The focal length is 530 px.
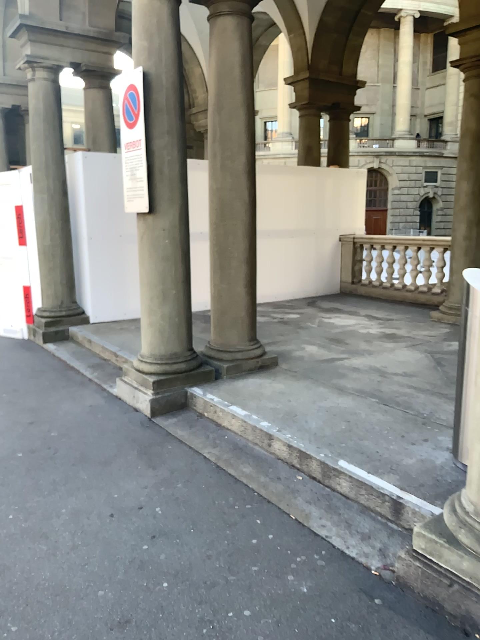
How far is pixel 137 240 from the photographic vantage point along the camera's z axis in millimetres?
4266

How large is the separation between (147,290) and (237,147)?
4.58ft

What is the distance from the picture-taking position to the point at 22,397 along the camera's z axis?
15.1 ft

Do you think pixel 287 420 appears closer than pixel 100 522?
No

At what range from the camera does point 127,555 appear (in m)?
2.43

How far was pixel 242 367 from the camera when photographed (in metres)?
4.65

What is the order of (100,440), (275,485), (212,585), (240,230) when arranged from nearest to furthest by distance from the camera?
(212,585) < (275,485) < (100,440) < (240,230)

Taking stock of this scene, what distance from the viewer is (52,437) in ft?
12.4

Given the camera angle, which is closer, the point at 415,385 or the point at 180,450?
the point at 180,450

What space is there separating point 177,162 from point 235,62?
997 millimetres

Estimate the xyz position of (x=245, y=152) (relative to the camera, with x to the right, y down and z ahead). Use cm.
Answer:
(5, -134, 445)

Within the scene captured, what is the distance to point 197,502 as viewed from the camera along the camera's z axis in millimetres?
2855

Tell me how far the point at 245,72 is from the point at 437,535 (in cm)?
370

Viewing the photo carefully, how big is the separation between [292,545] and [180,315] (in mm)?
2248

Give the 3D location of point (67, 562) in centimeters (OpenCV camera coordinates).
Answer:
(-77, 112, 239)

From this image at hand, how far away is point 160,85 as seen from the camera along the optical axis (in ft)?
13.0

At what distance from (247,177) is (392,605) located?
11.1 ft

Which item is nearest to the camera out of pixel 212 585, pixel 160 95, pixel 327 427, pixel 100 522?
pixel 212 585

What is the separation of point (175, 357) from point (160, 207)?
1203mm

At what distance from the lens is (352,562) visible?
7.64 ft

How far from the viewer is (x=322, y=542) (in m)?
2.48

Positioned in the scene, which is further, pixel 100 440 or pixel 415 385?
pixel 415 385

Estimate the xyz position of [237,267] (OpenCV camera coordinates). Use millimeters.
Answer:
(-13, -392, 4598)
